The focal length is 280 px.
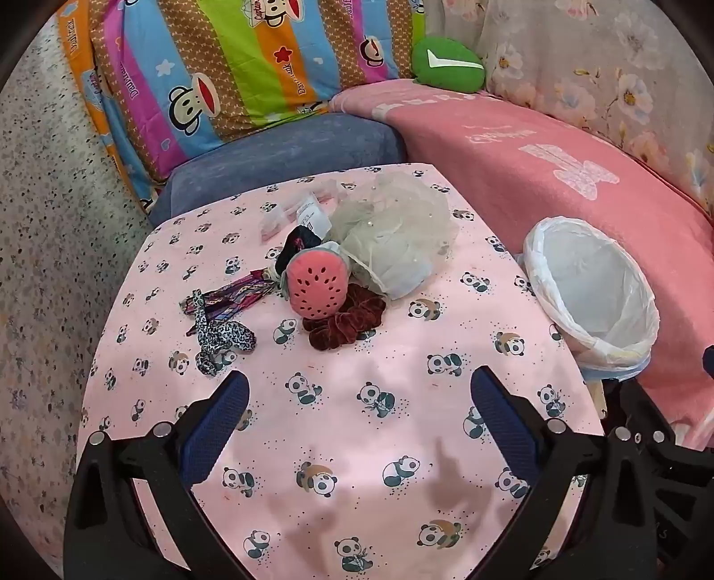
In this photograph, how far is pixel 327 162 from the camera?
2.338 feet

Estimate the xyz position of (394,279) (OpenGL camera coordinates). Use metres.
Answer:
(0.036, 0.011, -0.269)

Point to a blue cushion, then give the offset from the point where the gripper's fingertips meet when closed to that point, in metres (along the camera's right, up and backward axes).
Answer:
(286, 152), offset (-0.204, 0.427, -0.566)

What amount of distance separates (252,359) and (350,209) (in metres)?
0.208

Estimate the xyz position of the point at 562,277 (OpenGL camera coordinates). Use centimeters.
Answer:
(38.6, 2.4, -41.3)

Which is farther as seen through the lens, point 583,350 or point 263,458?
point 583,350

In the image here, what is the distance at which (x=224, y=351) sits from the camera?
286mm

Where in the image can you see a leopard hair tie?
(223, 339)

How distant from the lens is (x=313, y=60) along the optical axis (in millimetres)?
759

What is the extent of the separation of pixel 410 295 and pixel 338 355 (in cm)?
10.8

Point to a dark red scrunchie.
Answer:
(344, 324)

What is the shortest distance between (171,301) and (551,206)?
0.672 m

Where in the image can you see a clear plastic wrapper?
[297,212]

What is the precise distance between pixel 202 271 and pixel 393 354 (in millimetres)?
313

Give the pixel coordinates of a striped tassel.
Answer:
[237,295]

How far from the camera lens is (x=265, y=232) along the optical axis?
386 millimetres

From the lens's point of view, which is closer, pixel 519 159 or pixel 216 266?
pixel 216 266

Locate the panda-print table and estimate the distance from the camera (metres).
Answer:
(357, 446), 0.211 metres

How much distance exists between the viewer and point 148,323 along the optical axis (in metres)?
0.326

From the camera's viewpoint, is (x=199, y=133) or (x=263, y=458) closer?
(x=263, y=458)

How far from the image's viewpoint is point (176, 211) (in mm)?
579

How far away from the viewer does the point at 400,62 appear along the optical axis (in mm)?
935

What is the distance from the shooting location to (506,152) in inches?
18.56
